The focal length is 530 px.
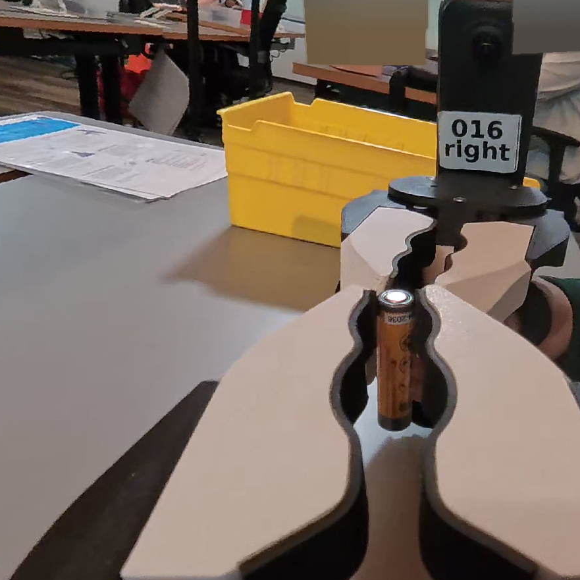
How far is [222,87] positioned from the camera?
4.033 m

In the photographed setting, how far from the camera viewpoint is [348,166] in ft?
1.528

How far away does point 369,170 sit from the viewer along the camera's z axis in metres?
0.461

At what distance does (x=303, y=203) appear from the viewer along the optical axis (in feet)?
1.633

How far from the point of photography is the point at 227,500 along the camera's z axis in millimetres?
75

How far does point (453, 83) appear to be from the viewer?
235mm

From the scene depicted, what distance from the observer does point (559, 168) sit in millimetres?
1945

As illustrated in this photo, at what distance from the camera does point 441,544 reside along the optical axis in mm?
66

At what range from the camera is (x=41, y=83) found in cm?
488.4
